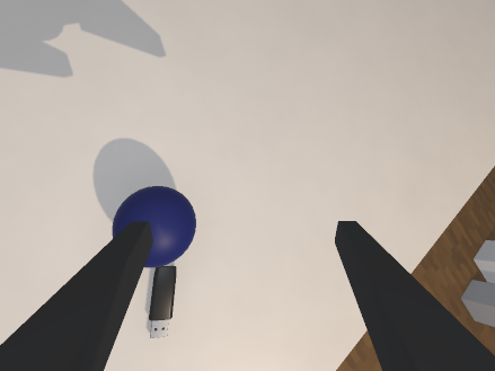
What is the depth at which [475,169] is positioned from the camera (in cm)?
38.1

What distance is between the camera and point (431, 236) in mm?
335

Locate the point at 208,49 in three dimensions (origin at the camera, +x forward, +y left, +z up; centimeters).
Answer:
(25.9, 3.9, 14.0)

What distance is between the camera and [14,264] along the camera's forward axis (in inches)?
7.69

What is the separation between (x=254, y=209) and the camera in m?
0.259

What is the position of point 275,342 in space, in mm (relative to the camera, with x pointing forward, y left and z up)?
(254, -26, -134)

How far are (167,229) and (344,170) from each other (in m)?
0.207

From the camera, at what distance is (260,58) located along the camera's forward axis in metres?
0.279

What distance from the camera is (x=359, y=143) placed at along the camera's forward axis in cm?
31.2

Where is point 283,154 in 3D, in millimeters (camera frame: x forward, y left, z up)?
(276, -38, 34)

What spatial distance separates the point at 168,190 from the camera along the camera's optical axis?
0.192m

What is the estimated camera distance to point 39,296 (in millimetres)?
199

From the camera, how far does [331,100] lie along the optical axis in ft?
1.002
